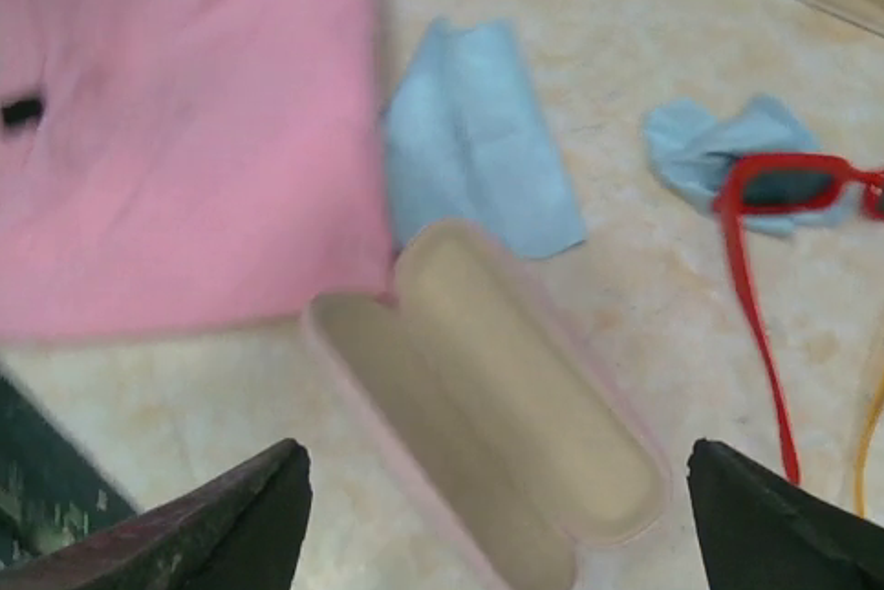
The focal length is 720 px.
- sideways move needed to align with the pink shirt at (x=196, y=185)?
A) 14.7 cm left B) 14.7 cm right
- A)
- quick check: the small light blue cloth at (x=473, y=152) left or right of the tool tip
A) left B) right
- A)
